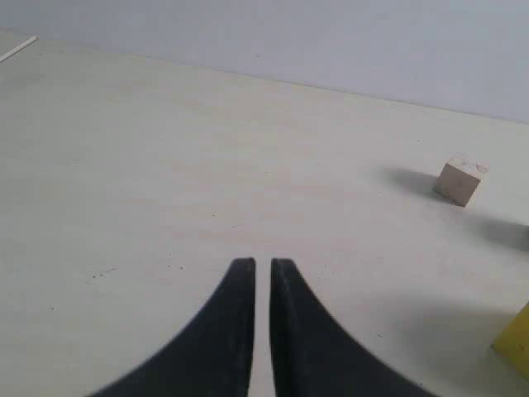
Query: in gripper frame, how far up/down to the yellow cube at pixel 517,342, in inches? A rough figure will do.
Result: 6 inches down.
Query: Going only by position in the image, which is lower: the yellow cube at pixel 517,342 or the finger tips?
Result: The yellow cube at pixel 517,342.
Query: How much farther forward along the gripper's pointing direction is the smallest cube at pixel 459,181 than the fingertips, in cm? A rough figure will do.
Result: Approx. 32 centimeters.
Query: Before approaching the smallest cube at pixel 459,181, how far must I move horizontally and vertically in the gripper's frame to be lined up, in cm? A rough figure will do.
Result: 22 centimeters to the right and 9 centimeters down.
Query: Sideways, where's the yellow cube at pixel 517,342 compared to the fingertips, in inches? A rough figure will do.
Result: 7 inches to the right.
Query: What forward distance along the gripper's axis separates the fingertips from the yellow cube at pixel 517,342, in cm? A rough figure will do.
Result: Approx. 14 centimeters.
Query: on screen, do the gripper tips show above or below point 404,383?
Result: Above.
